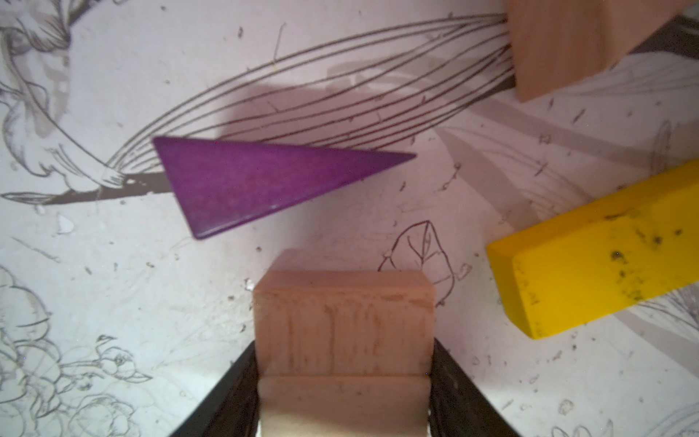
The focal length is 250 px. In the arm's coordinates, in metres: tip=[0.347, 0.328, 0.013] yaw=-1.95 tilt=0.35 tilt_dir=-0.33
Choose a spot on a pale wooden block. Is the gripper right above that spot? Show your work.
Pale wooden block: at (342, 321)
Where the gripper would land: (345, 354)
Offset right in the image ≈ -0.001 m
Offset up in the image ≈ 0.020 m
Image right, in the arm's axes = (cos(yaw), sin(yaw)) = (cos(-1.95), sin(-1.95)) = (-0.370, -0.929)
Image up, in the arm's axes = (-sin(yaw), cos(yaw)) = (0.929, -0.370)
Move = offset right × image right + offset up × image up = -0.001 × (-0.370, -0.929) + 0.020 × (0.929, -0.370) = (0.019, -0.006) m
Goal = tip + move = (0.347, 0.328) + (0.019, -0.006) = (0.366, 0.322) m
Length of the move = √(0.019² + (-0.006)²) = 0.01992 m
Lined up (within 0.02 m)? 0.01992 < 0.02, so yes
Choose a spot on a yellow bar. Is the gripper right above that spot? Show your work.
Yellow bar: at (597, 250)
Where the gripper would land: (345, 354)
Offset right in the image ≈ 0.079 m
Offset up in the image ≈ 0.043 m
Image right, in the arm's axes = (cos(yaw), sin(yaw)) = (cos(-1.95), sin(-1.95)) = (-0.370, -0.929)
Image up, in the arm's axes = (-sin(yaw), cos(yaw)) = (0.929, -0.370)
Move = offset right × image right + offset up × image up = 0.079 × (-0.370, -0.929) + 0.043 × (0.929, -0.370) = (0.011, -0.089) m
Goal = tip + move = (0.347, 0.328) + (0.011, -0.089) = (0.358, 0.239) m
Length of the move = √(0.011² + (-0.089)²) = 0.090 m
Lined up (within 0.02 m)? 0.090 ≥ 0.02, so no
